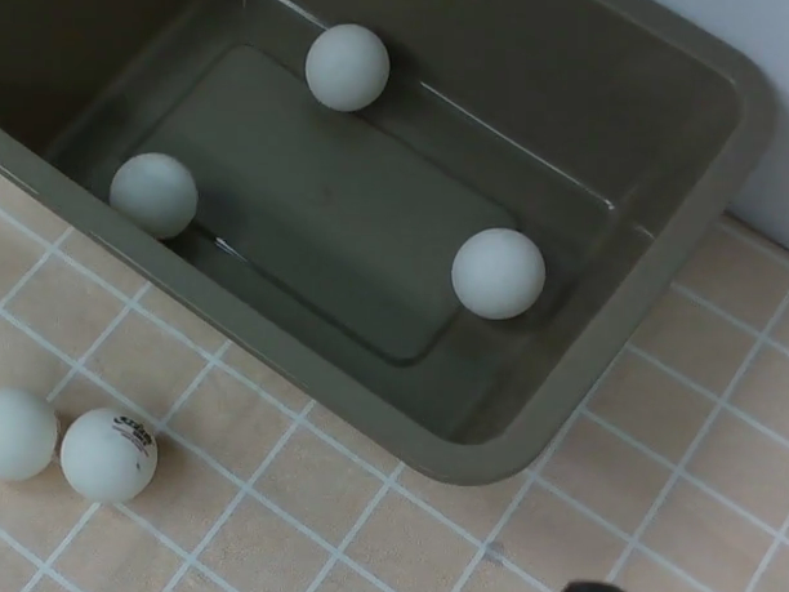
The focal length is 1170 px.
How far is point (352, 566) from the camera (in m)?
0.493
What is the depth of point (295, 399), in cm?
52.3
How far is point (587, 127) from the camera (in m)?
0.547
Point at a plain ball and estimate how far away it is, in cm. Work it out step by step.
Position in the image: (347, 62)
Edges: (348, 25), (348, 111)
Span in pixels = 111 − 25 = 86 px
True span ≈ 4.0 cm
Depth = focal length × true span ÷ span in pixels = 1170 × 4.0 ÷ 86 = 54.4 cm
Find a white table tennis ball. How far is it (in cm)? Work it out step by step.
Position in the image: (496, 262)
Edges: (451, 274), (544, 274)
Span in pixels = 544 − 451 = 93 px
True span ≈ 4.0 cm
Depth = focal length × true span ÷ span in pixels = 1170 × 4.0 ÷ 93 = 50.3 cm
